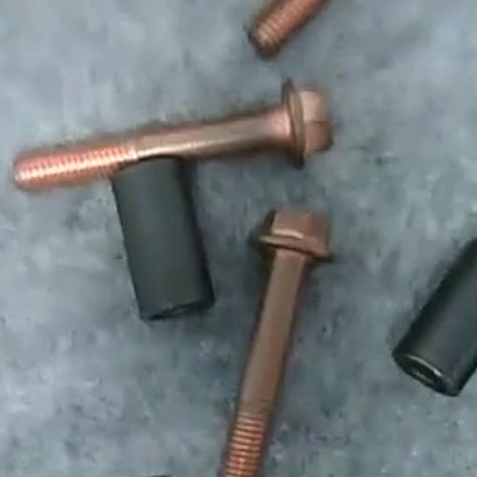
Input: If a bug swapped left and right in a detector, which object would it wrongly call the left one, the black sleeve near [161, 239] or the copper bolt near [267, 362]? Answer in JSON.
Output: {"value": "the copper bolt"}
Input: After mirroring the image left-to-right, would the copper bolt near [267, 362] sit to the right or left of the black sleeve near [161, 239]? Answer in JSON.
Output: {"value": "left"}
